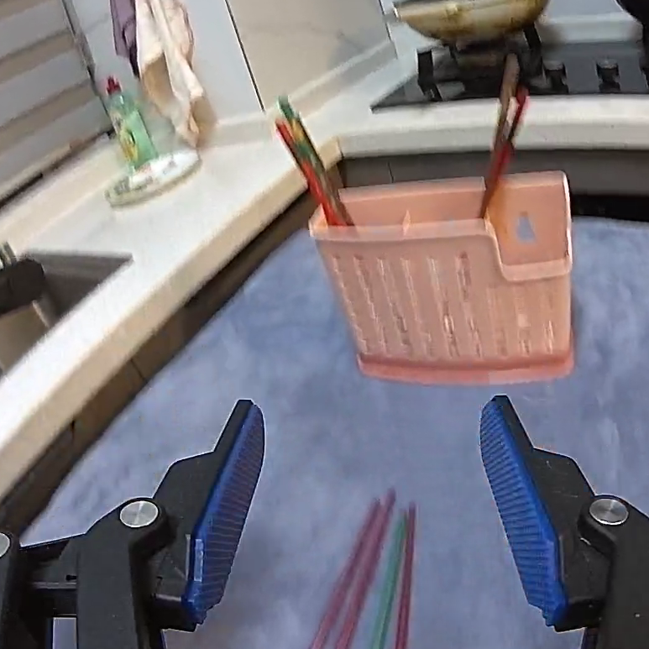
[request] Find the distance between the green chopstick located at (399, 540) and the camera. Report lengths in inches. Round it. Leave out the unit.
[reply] 12
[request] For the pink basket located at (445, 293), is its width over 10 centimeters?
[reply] yes
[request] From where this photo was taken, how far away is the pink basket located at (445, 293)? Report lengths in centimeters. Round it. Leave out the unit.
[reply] 37
